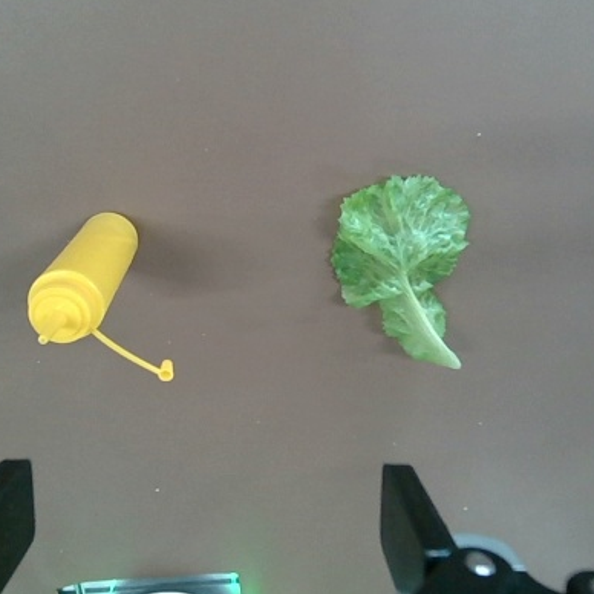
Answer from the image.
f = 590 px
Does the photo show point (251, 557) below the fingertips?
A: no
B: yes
B

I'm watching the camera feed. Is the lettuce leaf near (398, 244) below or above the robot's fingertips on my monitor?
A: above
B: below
A

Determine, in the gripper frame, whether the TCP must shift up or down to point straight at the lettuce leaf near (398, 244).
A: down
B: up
B

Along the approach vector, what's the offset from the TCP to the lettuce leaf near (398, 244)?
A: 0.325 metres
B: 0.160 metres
A

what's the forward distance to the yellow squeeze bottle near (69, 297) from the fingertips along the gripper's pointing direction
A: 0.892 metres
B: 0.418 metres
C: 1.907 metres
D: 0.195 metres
D

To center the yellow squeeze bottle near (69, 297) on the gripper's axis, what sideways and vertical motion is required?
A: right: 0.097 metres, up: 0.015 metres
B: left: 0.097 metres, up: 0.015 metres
B

